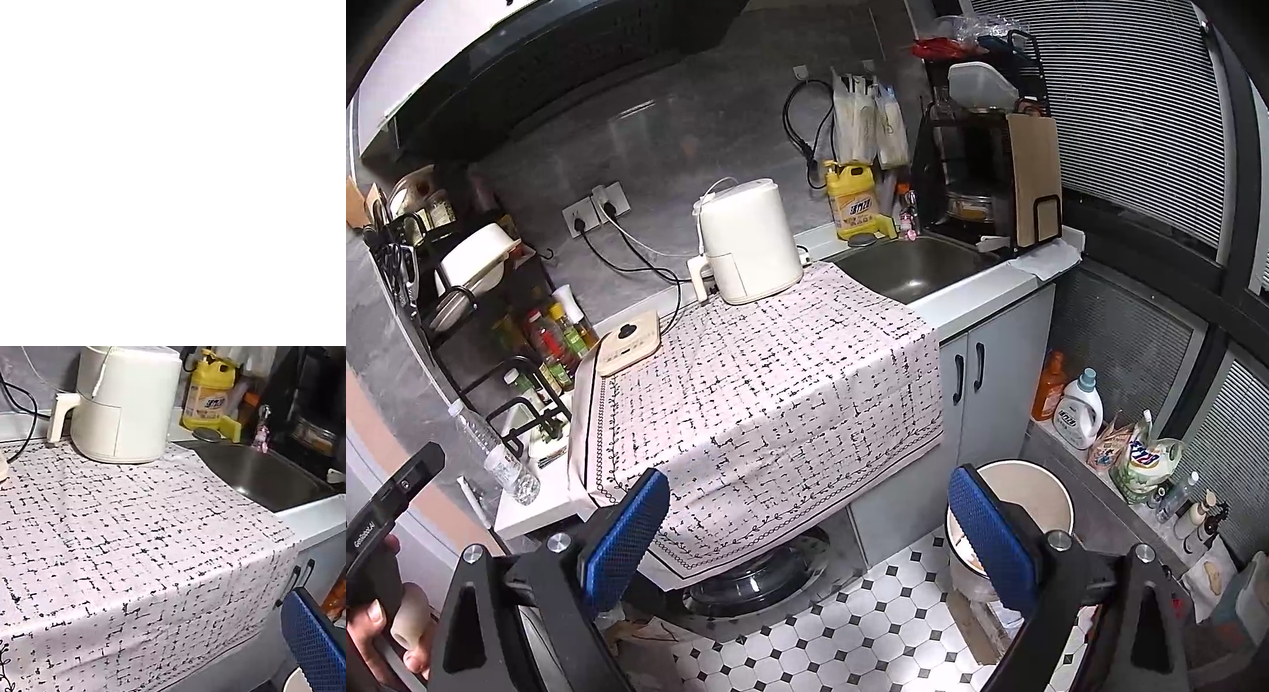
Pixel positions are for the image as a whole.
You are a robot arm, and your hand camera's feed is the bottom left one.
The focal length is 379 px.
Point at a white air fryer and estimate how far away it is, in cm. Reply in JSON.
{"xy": [123, 400], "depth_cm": 74.9}
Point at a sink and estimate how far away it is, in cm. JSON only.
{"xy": [259, 474], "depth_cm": 110.6}
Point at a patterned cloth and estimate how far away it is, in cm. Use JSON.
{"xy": [104, 549], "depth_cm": 57.4}
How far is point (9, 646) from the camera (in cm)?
40.7
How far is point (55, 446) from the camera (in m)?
0.86
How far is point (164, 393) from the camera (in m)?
0.78
